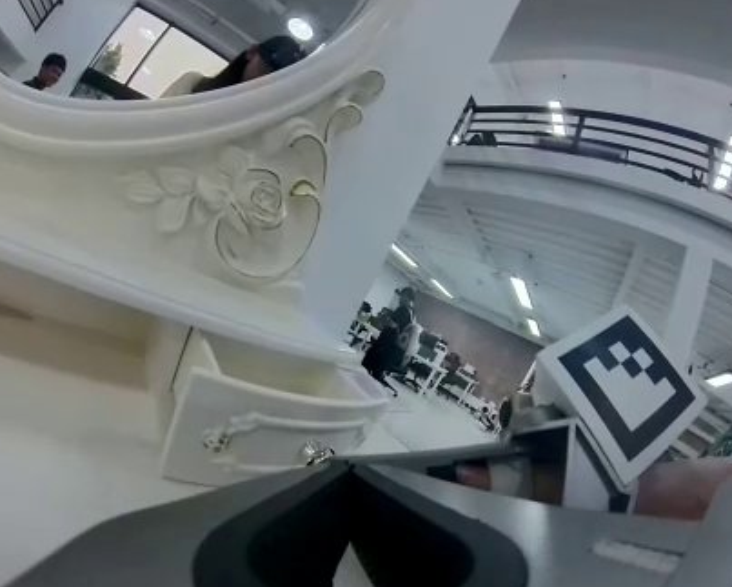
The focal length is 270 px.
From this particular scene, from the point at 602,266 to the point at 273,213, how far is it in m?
4.123

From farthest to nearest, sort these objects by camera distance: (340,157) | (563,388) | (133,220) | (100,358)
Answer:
(340,157)
(133,220)
(100,358)
(563,388)

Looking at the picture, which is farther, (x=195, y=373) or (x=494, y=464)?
(x=195, y=373)

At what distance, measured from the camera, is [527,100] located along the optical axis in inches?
120.65

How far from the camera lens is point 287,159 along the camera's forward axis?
296mm

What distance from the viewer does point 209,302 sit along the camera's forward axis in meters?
0.187

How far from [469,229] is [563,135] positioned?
1823 mm

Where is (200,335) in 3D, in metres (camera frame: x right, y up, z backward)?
(-0.115, -0.027, -0.170)

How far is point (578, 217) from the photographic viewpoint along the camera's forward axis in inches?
93.28

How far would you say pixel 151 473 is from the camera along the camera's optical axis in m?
0.123

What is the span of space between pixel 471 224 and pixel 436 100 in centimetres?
382.1

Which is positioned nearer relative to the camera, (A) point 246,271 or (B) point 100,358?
(B) point 100,358

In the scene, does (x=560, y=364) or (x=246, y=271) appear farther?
(x=246, y=271)

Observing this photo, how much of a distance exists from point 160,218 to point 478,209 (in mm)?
3788

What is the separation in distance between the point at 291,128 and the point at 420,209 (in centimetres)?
427.6

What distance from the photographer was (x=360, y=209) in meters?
0.432

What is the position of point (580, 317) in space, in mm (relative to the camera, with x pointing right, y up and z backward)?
(3754, -308, -4159)

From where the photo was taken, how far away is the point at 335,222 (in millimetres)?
404

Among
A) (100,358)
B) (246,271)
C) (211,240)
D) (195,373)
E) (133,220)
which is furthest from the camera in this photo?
(246,271)

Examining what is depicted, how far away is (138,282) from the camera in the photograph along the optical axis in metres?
0.137

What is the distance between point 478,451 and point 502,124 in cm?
434.2

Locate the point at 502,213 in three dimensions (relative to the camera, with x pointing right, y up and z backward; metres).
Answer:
(1.681, 1.018, -3.232)

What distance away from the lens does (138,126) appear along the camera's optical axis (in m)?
0.178
